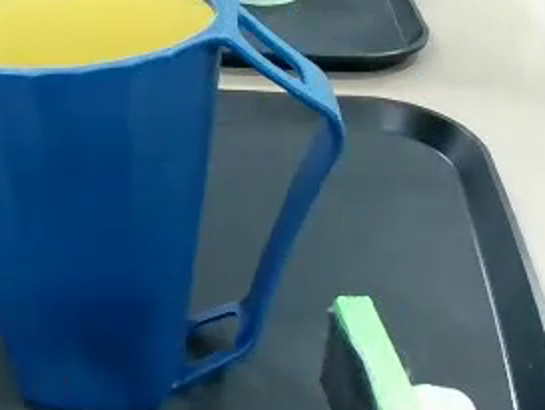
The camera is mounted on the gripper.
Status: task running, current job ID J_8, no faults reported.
### Let me know the depth of point 272,217. I need it in mm. Return JSON.
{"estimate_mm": 301}

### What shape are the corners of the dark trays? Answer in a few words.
Rounded corners

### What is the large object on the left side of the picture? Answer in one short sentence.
It is a blue jug or mug with a handle.

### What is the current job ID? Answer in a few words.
J_8

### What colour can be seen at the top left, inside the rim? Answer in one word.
Yellow

### Find the depth of the blue mug seen at 86,213. I need it in mm. Return JSON.
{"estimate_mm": 159}

